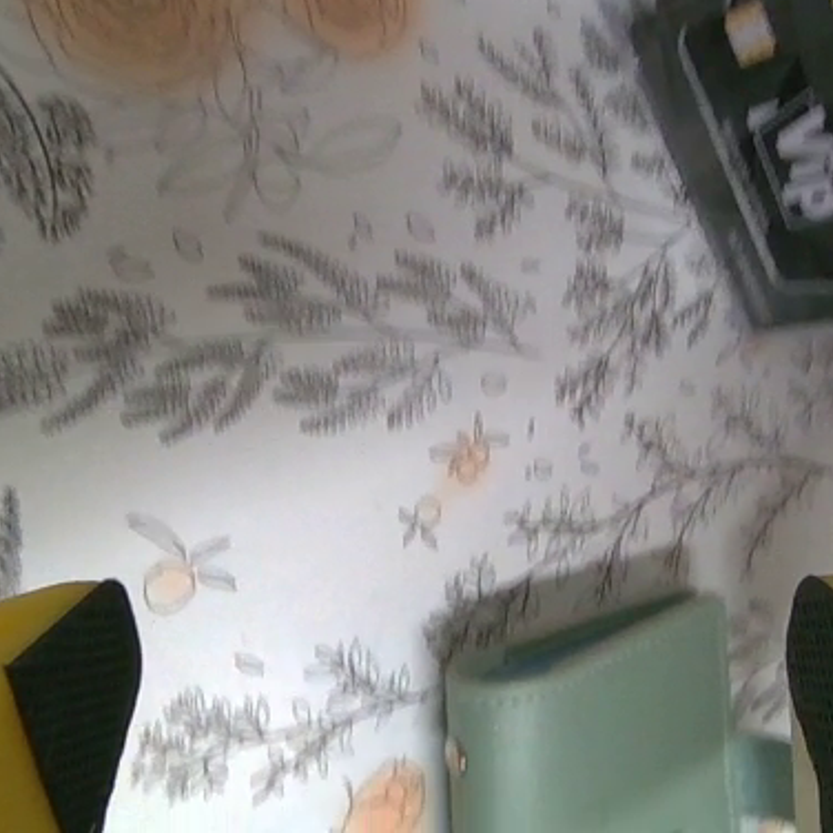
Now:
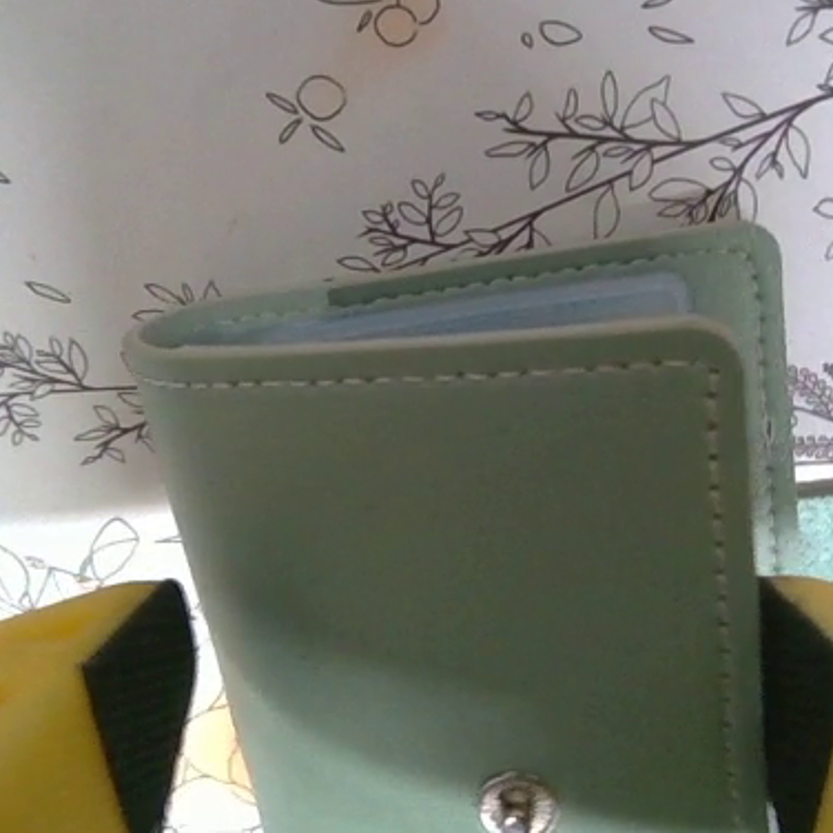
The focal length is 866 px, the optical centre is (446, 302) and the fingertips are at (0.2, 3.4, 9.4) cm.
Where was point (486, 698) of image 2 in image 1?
out of view
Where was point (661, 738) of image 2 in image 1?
out of view
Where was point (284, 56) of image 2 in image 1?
[410, 490]
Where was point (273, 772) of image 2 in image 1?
out of view
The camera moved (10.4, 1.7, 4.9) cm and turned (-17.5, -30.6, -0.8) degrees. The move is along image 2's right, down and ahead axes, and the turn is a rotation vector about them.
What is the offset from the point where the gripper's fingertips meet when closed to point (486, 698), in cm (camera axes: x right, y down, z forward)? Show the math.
Match in image 1: out of view, so can't triangulate
Depth by eye ~ 8.7 cm
Right of the camera = (x - centre x) * depth / focal length = (486 - 446) * 8.7 / 866 = 0.4 cm
Down from the camera = (y - centre y) * depth / focal length = (698 - 302) * 8.7 / 866 = 4.0 cm
From the fingertips = (right, down, depth) - fingertips = (0.4, 4.0, 8.7) - (0.2, 3.4, 9.4) = (0.2, 0.6, -0.7) cm
Between the fingers? yes
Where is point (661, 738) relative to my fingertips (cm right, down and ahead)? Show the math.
Match in image 1: out of view, so can't triangulate
Depth by eye ~ 8.4 cm
Right of the camera = (x - centre x) * depth / focal length = (661 - 446) * 8.4 / 866 = 2.1 cm
Down from the camera = (y - centre y) * depth / focal length = (738 - 302) * 8.4 / 866 = 4.2 cm
From the fingertips = (right, down, depth) - fingertips = (2.1, 4.2, 8.4) - (0.2, 3.4, 9.4) = (1.9, 0.8, -1.0) cm
Between the fingers? yes
